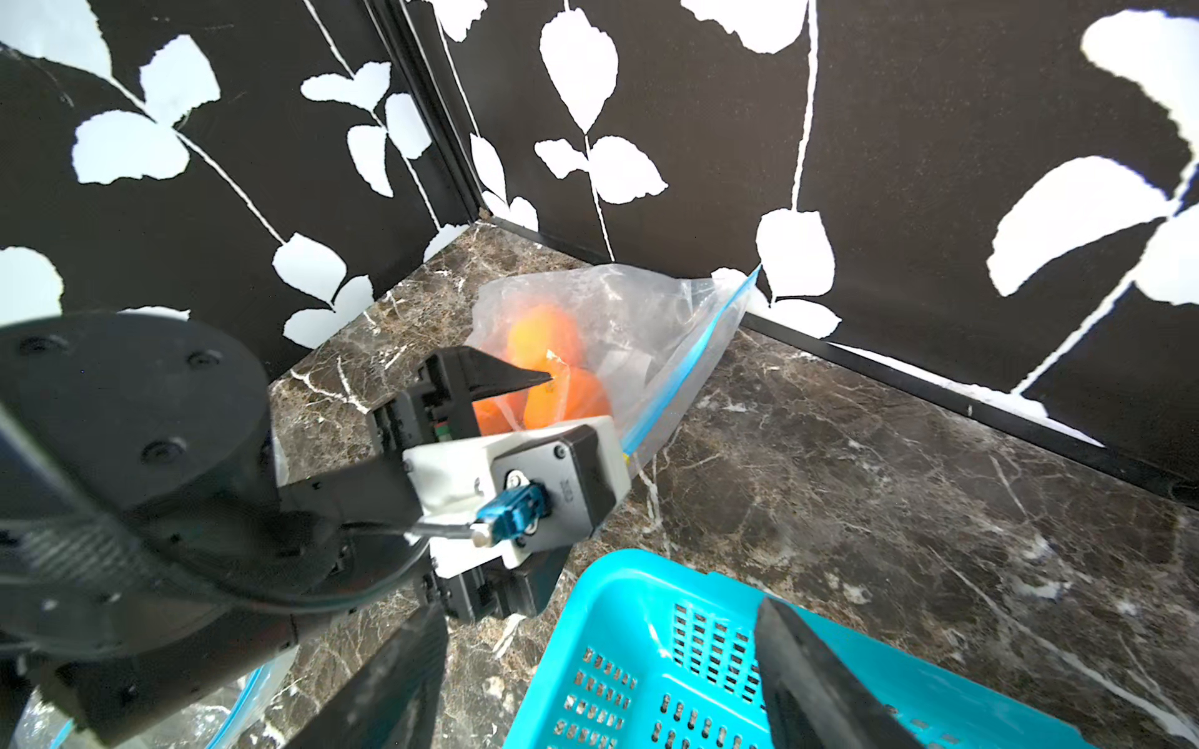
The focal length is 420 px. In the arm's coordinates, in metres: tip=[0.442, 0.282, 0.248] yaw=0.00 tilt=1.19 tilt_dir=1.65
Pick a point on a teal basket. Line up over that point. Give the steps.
Teal basket: at (647, 672)
Where the gripper would land: (664, 725)
Offset right in the image ≈ -0.008 m
Offset up in the image ≈ 0.025 m
Image right, in the arm's axes = (cos(yaw), sin(yaw)) = (cos(0.00), sin(0.00)) = (1.000, 0.000)
Image up, in the arm's axes = (-sin(yaw), cos(yaw)) = (0.000, 1.000)
Move = offset right * image right + offset up * image up = -0.008 * (1.000, 0.000) + 0.025 * (0.000, 1.000) = (-0.008, 0.025) m
New position = tip + move = (0.442, 0.282) + (-0.008, 0.025) = (0.434, 0.307) m
Distance to move = sqrt((-0.008)^2 + 0.025^2) = 0.026 m
Lined up to begin with (within 0.02 m)? 0.026 >= 0.02, so no
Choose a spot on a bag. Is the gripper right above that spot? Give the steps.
Bag: at (626, 331)
Where the gripper would land: (664, 725)
Offset right in the image ≈ -0.009 m
Offset up in the image ≈ 0.328 m
Image right, in the arm's axes = (cos(yaw), sin(yaw)) = (cos(0.00), sin(0.00)) = (1.000, 0.000)
Image up, in the arm's axes = (-sin(yaw), cos(yaw)) = (0.000, 1.000)
Move = offset right * image right + offset up * image up = -0.009 * (1.000, 0.000) + 0.328 * (0.000, 1.000) = (-0.009, 0.328) m
New position = tip + move = (0.442, 0.282) + (-0.009, 0.328) = (0.433, 0.610) m
Distance to move = sqrt((-0.009)^2 + 0.328^2) = 0.328 m
Lined up (within 0.02 m)? 0.328 >= 0.02, so no
